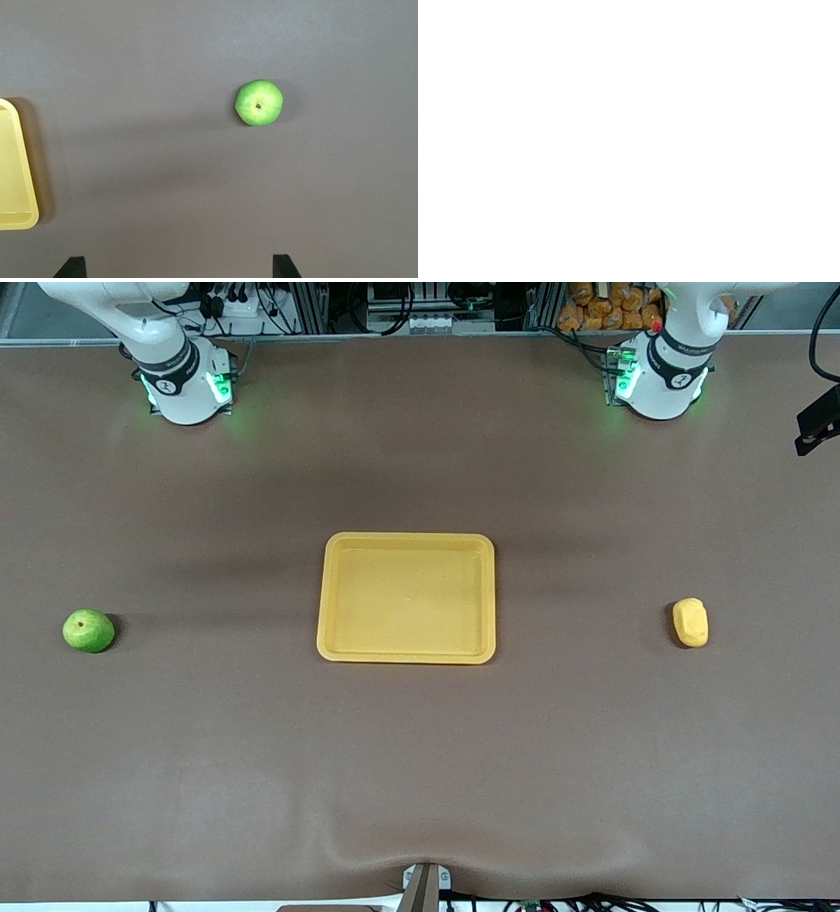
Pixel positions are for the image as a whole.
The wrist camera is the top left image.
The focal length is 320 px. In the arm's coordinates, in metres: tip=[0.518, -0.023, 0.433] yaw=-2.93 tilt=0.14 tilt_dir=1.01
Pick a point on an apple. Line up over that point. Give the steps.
Apple: pixel (258, 103)
Going straight down, the gripper lands at: (215, 127)
Gap right in the picture ≈ 0.073 m
Gap up in the picture ≈ 0.050 m
Picture right, in the arm's axes = (cos(yaw), sin(yaw)) = (cos(-2.93), sin(-2.93)) = (-0.978, -0.210)
Picture up, in the arm's axes = (-sin(yaw), cos(yaw)) = (0.210, -0.978)
Move = gap right × picture right + gap up × picture up = 0.073 × (-0.978, -0.210) + 0.050 × (0.210, -0.978) = (-0.061, -0.064) m
New position = tip + move = (0.518, -0.023) + (-0.061, -0.064) = (0.457, -0.087) m
Length of the move = √((-0.061)² + (-0.064)²) = 0.088 m
Lined up to begin with (within 0.02 m)? 0.088 ≥ 0.02, so no
